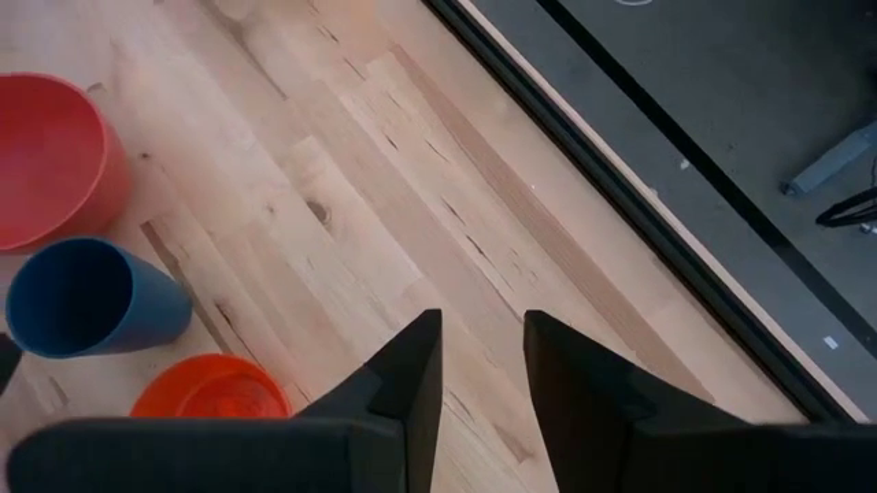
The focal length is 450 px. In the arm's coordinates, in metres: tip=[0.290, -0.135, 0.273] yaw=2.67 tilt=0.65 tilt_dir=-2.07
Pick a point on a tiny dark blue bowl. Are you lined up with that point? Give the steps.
Tiny dark blue bowl: at (82, 296)
Spot straight below the gripper: (446, 366)
Offset right in the picture ~ -0.267 m
Offset up in the picture ~ 0.047 m
Picture right, in the arm's axes = (cos(yaw), sin(yaw)) = (cos(2.67), sin(2.67)) = (-0.891, 0.454)
Picture up, in the arm's axes = (-sin(yaw), cos(yaw)) = (-0.454, -0.891)
Move = offset right * picture right + offset up * picture up = -0.267 * (-0.891, 0.454) + 0.047 * (-0.454, -0.891) = (0.217, -0.163) m
New position = tip + move = (0.290, -0.135) + (0.217, -0.163) = (0.507, -0.298) m
Distance to move = sqrt(0.217**2 + (-0.163)**2) = 0.271 m
Lined up (within 0.02 m)? 0.271 >= 0.02, so no
